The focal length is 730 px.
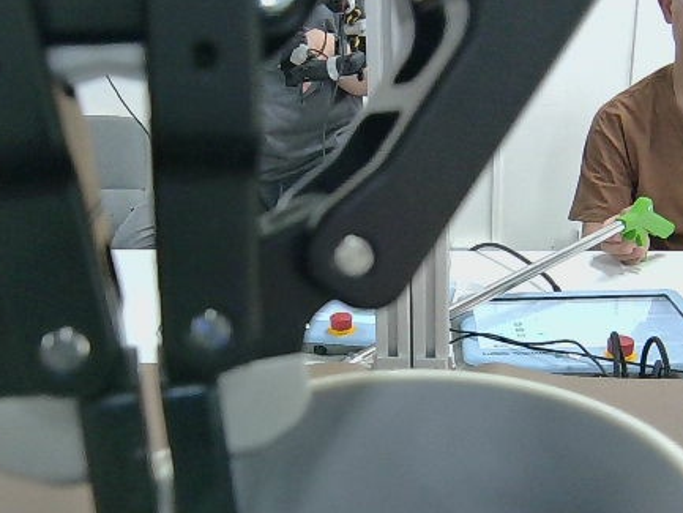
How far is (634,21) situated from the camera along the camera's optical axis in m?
2.288

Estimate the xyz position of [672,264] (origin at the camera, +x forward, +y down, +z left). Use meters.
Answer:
(1.199, 0.013, -0.549)

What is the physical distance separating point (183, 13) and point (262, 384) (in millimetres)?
46

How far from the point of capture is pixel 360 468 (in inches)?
5.72

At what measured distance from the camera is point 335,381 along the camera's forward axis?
14.2 centimetres

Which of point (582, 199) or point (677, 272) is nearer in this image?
point (677, 272)

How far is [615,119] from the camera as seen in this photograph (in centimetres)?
152.0

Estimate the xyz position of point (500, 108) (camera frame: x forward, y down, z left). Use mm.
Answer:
(98, -20, -21)

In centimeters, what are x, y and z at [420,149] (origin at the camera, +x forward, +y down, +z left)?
(9.9, -1.4, -1.1)

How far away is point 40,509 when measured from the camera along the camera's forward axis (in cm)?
49.0

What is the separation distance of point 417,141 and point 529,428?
71 mm

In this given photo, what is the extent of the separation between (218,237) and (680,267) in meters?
1.231

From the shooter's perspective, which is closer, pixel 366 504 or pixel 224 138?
pixel 224 138

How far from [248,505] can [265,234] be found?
2.22 inches

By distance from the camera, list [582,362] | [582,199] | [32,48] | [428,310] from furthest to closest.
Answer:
[582,199] > [582,362] > [428,310] > [32,48]

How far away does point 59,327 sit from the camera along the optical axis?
0.294 ft

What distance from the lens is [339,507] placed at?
14.4cm

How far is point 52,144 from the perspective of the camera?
84 mm

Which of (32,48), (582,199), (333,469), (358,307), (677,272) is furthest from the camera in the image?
(582,199)

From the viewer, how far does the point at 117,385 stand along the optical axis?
0.308 ft

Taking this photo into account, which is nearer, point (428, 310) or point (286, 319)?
point (286, 319)

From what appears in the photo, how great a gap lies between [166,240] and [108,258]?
1.4cm
